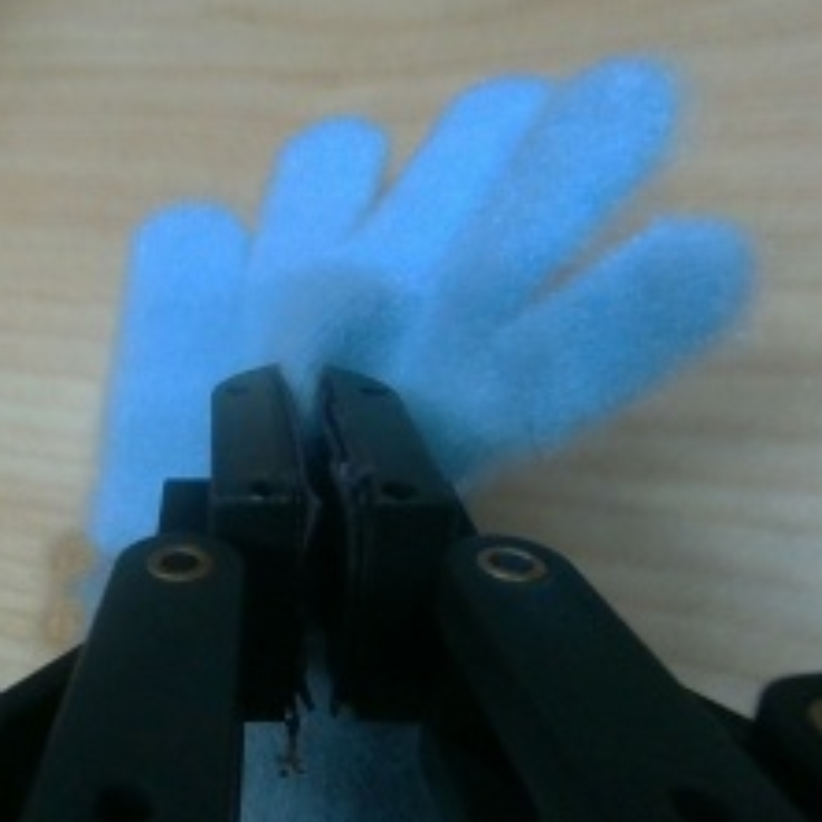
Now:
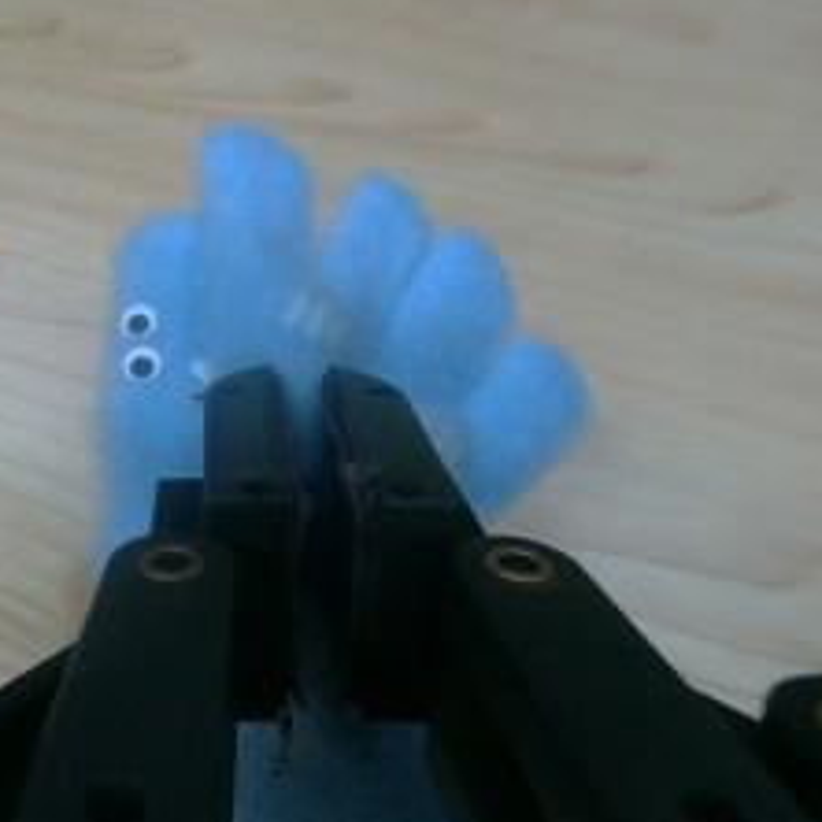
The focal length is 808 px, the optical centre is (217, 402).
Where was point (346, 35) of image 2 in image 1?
out of view
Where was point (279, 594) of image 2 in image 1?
on the gripper
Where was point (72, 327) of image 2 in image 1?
out of view
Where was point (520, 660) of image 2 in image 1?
on the gripper
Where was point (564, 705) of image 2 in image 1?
on the gripper
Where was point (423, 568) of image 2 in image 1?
on the gripper
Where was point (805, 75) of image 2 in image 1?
out of view
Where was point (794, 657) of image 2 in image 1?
out of view
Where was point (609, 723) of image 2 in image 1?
on the gripper
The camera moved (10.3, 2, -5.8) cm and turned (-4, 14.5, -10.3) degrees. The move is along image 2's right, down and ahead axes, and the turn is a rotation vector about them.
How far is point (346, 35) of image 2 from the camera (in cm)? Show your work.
Same point in image 1: out of view, so can't triangulate
Estimated depth: about 24.3 cm
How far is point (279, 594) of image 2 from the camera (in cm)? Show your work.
Same point in image 1: it moves with the camera, so can't triangulate
Estimated depth: about 7.9 cm
